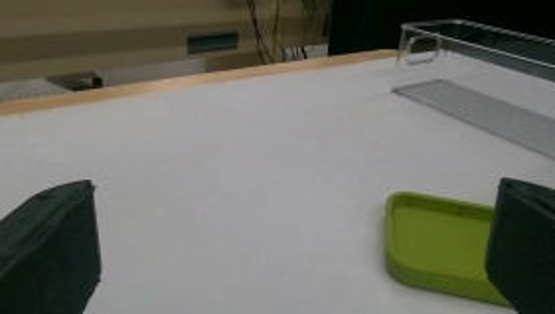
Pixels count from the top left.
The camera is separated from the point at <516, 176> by 0.342 m.
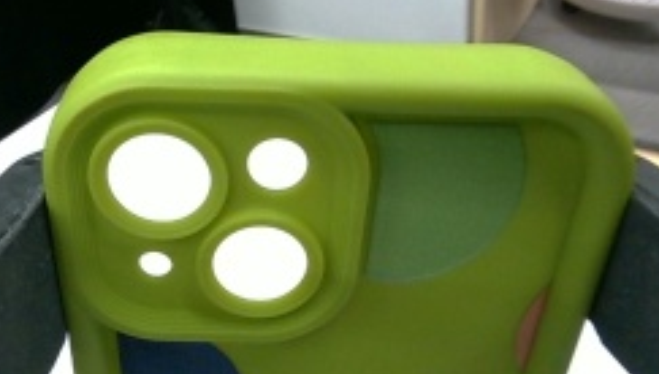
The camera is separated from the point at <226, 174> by 0.075 m.
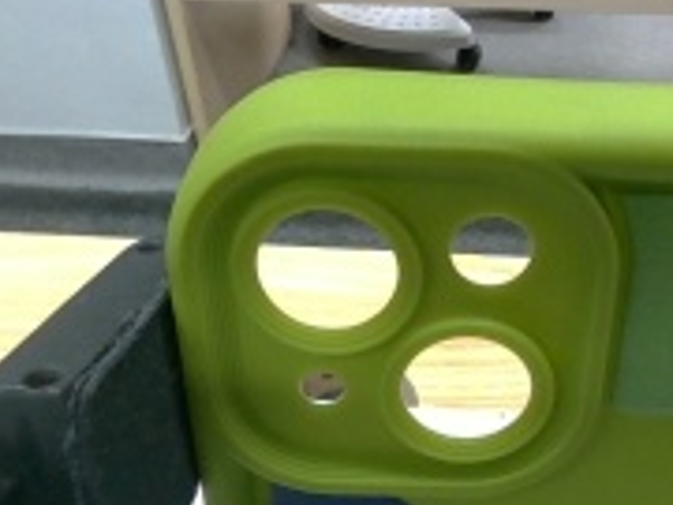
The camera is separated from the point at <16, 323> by 0.320 m.
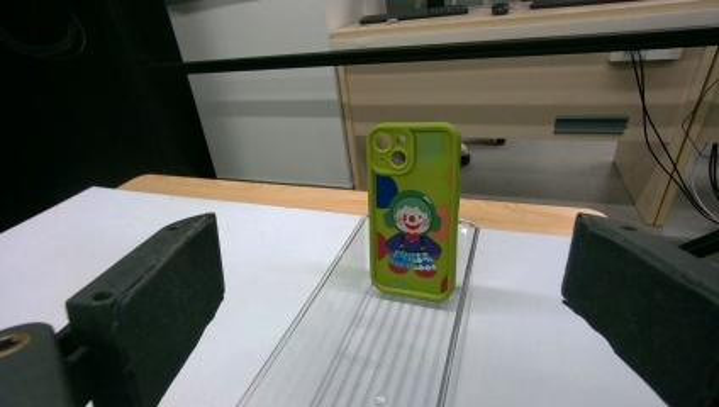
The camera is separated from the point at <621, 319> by 0.076 m.
